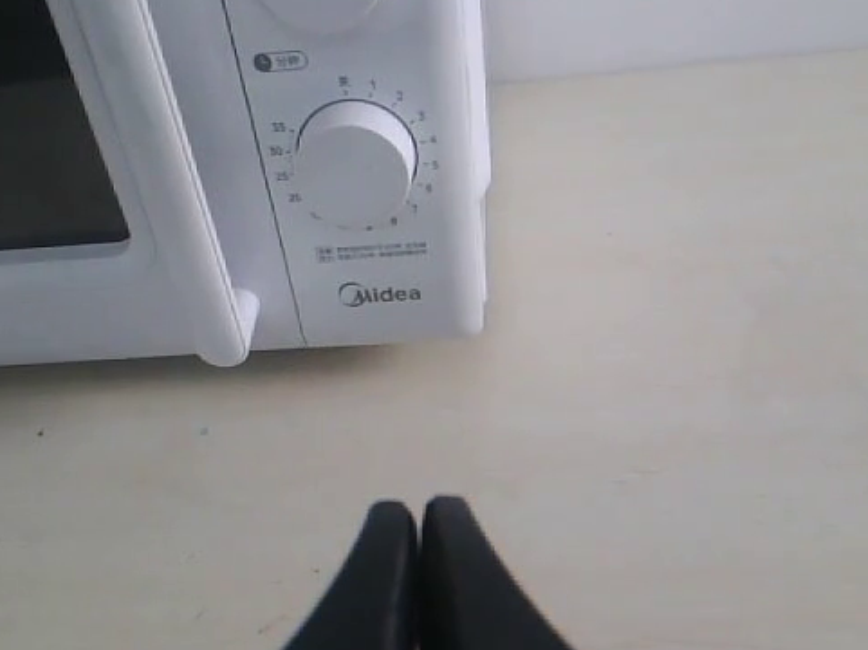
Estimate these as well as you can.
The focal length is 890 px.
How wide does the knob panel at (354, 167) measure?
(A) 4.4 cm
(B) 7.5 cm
A

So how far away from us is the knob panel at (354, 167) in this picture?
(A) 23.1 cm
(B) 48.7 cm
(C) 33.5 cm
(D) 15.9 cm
C

